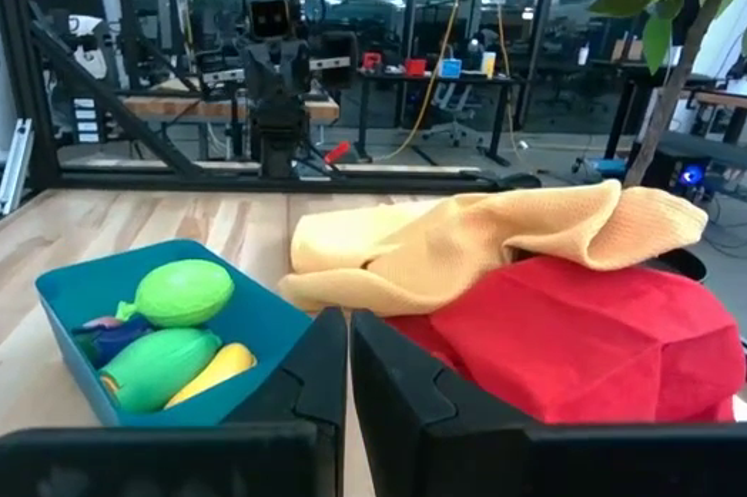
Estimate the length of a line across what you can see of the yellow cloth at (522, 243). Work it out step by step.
True span ≈ 31.2 cm
Edges: (293, 273), (706, 219)
Span in the image = sqrt((706 - 293)^2 + (273 - 219)^2) = 417 px
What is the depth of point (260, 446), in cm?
3.5
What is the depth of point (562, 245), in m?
0.29
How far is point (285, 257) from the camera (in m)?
0.53
